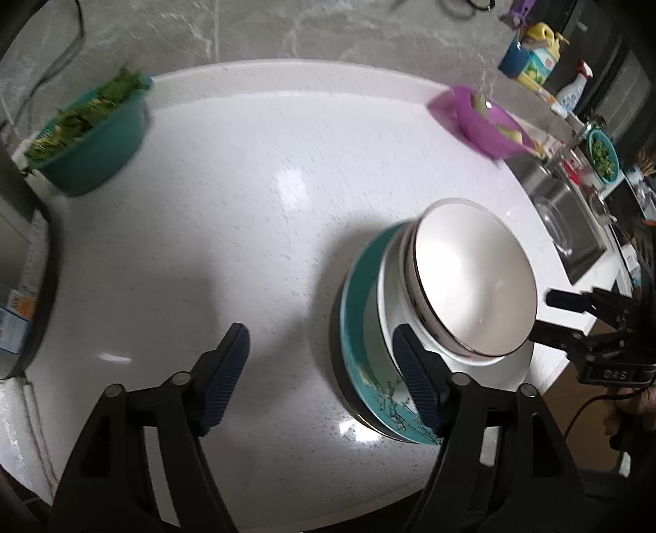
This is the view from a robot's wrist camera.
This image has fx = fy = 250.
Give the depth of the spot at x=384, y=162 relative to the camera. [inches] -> 11.3 inches
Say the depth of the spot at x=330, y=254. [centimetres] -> 21.9 centimetres
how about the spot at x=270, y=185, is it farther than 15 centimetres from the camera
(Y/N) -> Y
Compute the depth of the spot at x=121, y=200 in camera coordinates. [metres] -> 0.202 metres
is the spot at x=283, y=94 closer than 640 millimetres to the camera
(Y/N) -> Y
